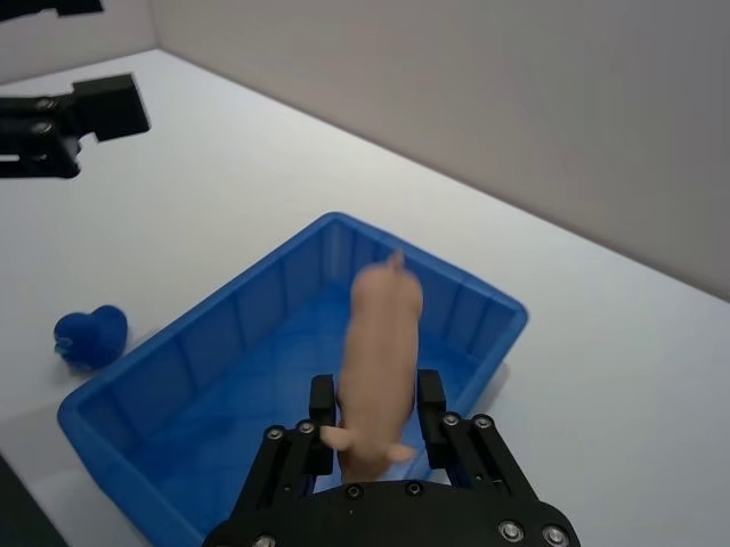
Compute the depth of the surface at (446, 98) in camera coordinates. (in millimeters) 517 millimeters
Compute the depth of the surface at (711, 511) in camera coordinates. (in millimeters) 289 millimeters
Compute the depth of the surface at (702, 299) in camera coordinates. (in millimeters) 431 millimeters
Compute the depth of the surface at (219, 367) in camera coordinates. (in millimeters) 325 millimeters
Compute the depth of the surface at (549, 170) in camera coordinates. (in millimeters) 485 millimeters
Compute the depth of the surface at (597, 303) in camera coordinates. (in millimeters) 418 millimeters
